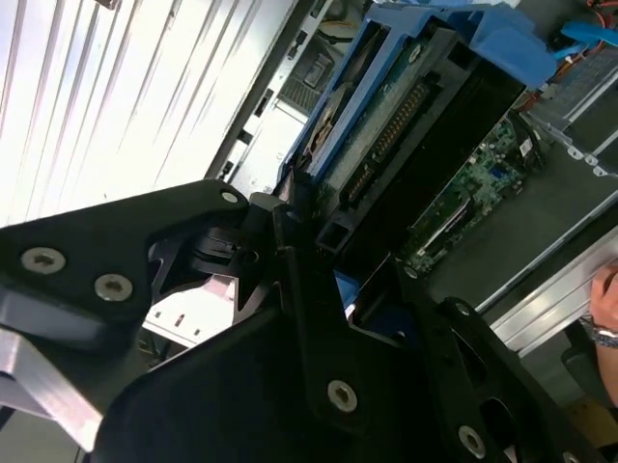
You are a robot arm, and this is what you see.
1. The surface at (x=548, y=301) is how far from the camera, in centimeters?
Approximately 64.0 centimeters.
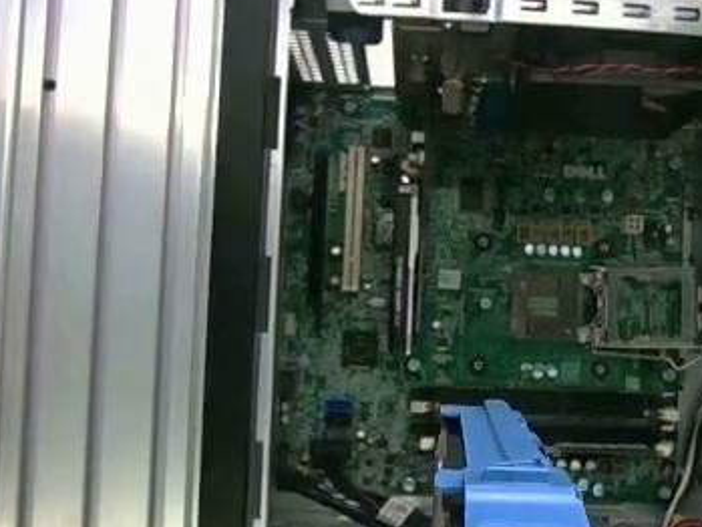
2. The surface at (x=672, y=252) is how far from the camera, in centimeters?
Approximately 47.3 centimeters.
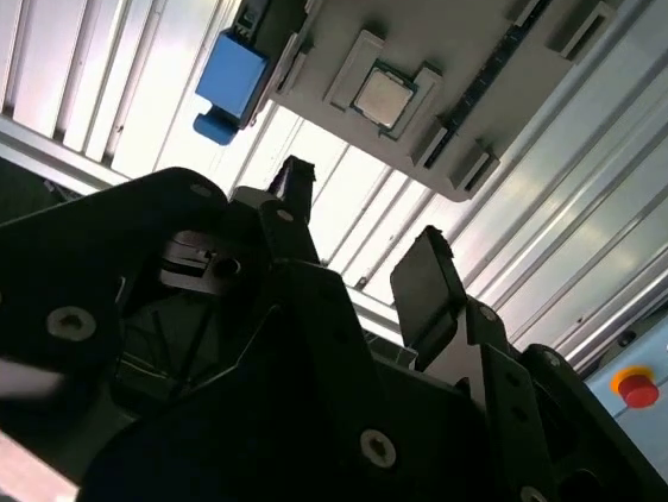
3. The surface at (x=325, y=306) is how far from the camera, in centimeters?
Approximately 8.8 centimeters.
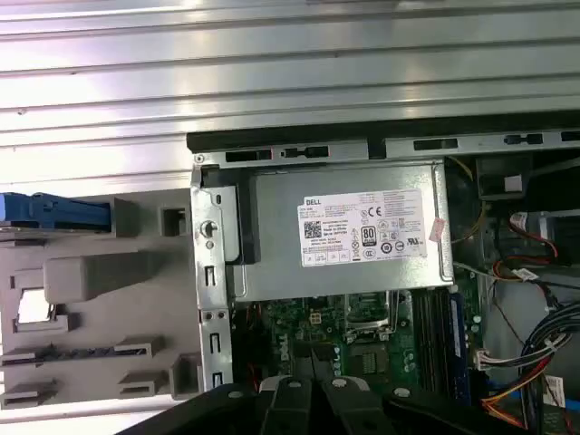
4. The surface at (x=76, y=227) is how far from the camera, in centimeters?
Approximately 28.2 centimeters.
